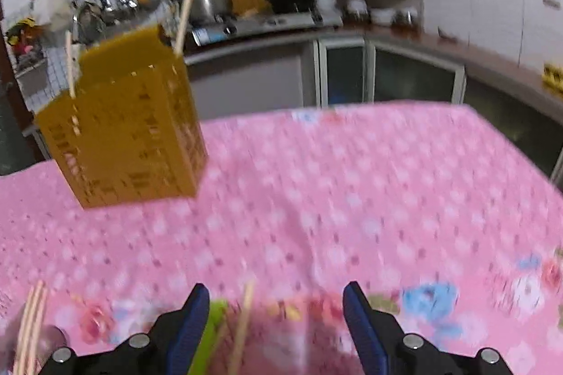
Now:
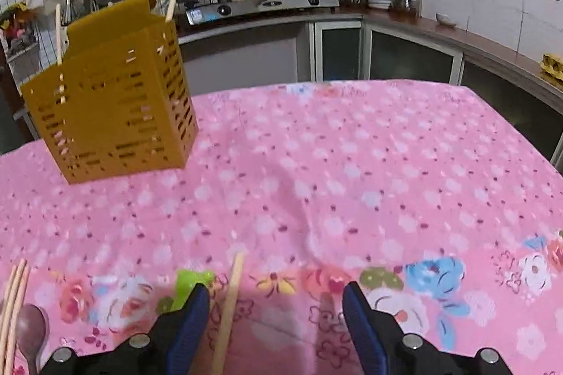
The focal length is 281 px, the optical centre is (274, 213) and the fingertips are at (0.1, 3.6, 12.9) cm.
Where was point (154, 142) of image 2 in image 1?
[166, 172]
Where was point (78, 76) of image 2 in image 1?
[92, 108]
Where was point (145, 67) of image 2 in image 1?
[156, 100]
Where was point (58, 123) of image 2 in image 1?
[72, 151]
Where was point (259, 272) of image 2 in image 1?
[269, 300]
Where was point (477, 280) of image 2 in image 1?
[470, 303]
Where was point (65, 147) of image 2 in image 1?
[78, 172]
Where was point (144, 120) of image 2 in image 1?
[156, 151]
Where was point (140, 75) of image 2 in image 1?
[152, 108]
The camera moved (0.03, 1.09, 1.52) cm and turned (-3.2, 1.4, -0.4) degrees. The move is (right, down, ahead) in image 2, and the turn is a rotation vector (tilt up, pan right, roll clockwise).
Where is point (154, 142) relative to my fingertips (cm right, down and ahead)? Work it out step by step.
Same point in image 1: (166, 172)
Lens distortion: too large to triangulate
Estimated depth ≈ 22.6 cm
Right of the camera ≈ -10.6 cm
Down from the camera ≈ -6.3 cm
From the fingertips = (right, down, depth) - fingertips = (-10.6, -6.3, 22.6) - (0.1, 3.6, 12.9) = (-10.7, -9.9, 9.7) cm
If I closed now, would that point be between the fingertips? no
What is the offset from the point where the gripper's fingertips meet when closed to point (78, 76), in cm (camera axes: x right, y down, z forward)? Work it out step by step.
Same point in image 1: (92, 108)
Lens distortion: too large to triangulate
Estimated depth ≈ 17.0 cm
Right of the camera ≈ -16.3 cm
Down from the camera ≈ -11.5 cm
From the fingertips = (right, down, depth) - fingertips = (-16.3, -11.5, 17.0) - (0.1, 3.6, 12.9) = (-16.4, -15.1, 4.1) cm
If I closed now, would that point be between the fingertips? no
